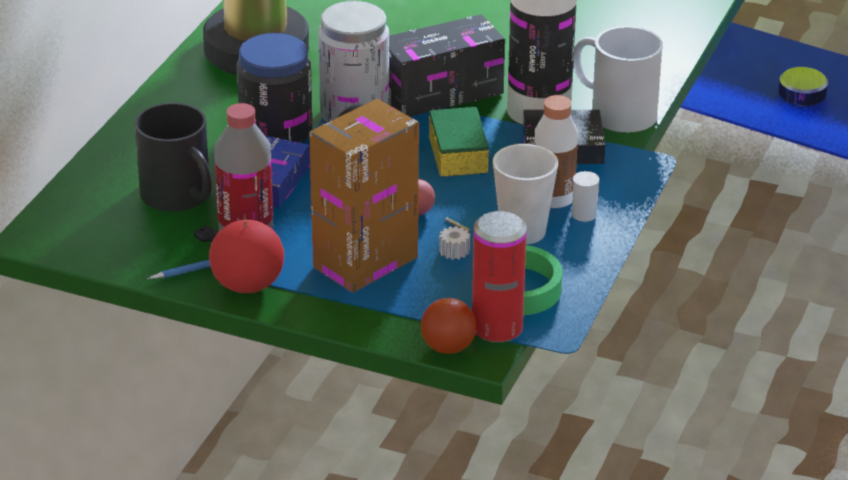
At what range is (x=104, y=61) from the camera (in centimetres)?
296.7

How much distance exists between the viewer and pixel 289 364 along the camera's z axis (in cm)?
370.2

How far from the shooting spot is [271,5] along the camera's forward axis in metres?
2.913

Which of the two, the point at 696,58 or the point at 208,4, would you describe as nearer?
the point at 696,58

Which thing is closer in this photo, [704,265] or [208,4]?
[208,4]

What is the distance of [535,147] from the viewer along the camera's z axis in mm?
2642

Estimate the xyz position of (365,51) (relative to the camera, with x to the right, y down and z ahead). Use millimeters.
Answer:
(-67, -215, 2768)

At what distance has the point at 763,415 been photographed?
3610 millimetres

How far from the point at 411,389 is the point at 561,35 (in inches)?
39.56

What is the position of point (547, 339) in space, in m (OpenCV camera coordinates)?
(0.128, 0.103, 2.512)

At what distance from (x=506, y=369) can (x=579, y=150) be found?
38.7 cm

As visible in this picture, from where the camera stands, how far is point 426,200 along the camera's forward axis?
2671 mm

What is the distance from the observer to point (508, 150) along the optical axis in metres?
2.640

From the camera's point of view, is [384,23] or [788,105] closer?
[384,23]

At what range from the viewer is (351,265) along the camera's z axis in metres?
2.555

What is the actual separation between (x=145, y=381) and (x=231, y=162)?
30.90 inches

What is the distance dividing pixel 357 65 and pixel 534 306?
0.404 m

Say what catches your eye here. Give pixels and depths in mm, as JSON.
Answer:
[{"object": "jar", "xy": [352, 57], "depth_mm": 2769}, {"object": "mug", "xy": [172, 157], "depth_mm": 2658}]
